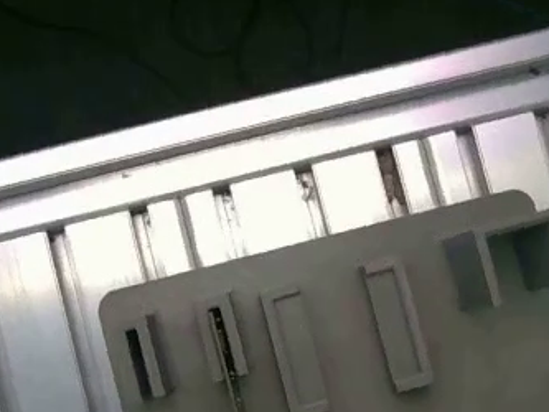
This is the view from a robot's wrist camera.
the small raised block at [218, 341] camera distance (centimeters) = 27
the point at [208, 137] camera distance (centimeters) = 31
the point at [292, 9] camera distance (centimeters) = 120
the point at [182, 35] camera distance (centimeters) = 118
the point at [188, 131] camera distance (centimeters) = 31
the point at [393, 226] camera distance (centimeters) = 30
